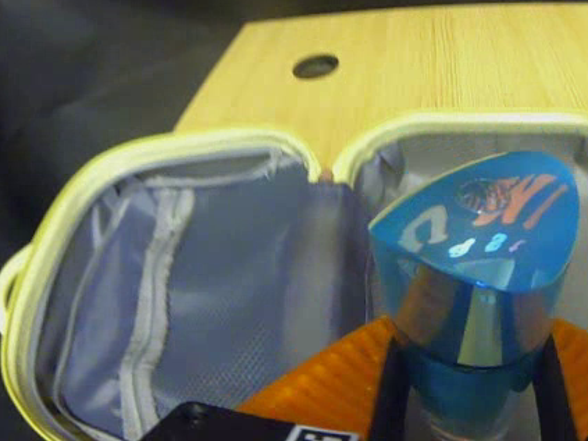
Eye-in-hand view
Seen from the camera, the surface at [299, 25] lies at a depth of 622 millimetres.
Ranking the surface at [134, 41] and the surface at [565, 379] by depth, the farther comes out as the surface at [134, 41].
Compared with the surface at [238, 159], the surface at [252, 41] is farther from the lens by 260 millimetres.
Seen from the camera, the surface at [476, 105] lies at a depth of 410 millimetres.
The estimated distance from the surface at [299, 25] to the surface at [238, 159] is 377 millimetres.
Looking through the camera, the surface at [253, 60] is about 583 millimetres away.
